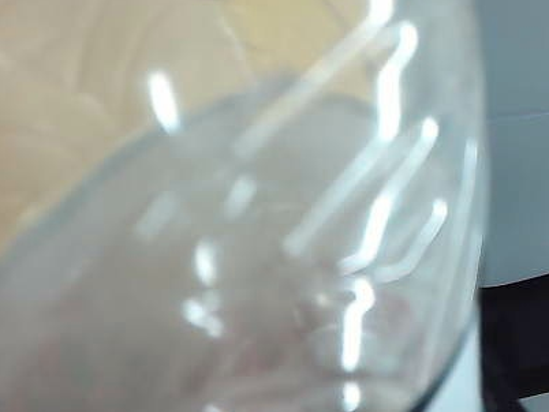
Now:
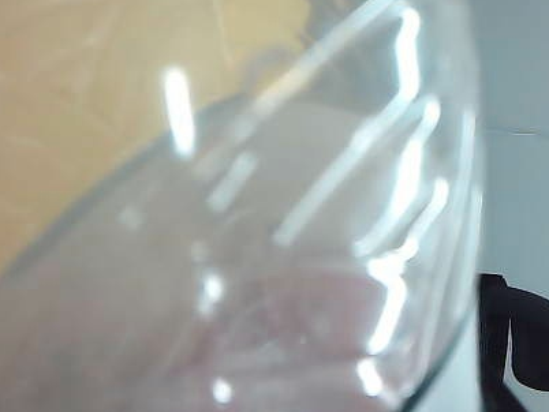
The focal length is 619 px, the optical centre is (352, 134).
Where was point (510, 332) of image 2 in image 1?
out of view
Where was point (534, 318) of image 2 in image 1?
out of view
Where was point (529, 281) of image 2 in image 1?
out of view
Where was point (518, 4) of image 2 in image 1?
out of view
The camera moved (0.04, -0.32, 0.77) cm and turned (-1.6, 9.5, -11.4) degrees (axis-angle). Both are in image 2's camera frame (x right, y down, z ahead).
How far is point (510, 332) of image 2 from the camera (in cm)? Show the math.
In image 1: out of view, so can't triangulate
Depth ≈ 121.7 cm
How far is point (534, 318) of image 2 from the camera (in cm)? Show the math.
In image 1: out of view, so can't triangulate
Depth ≈ 124.1 cm
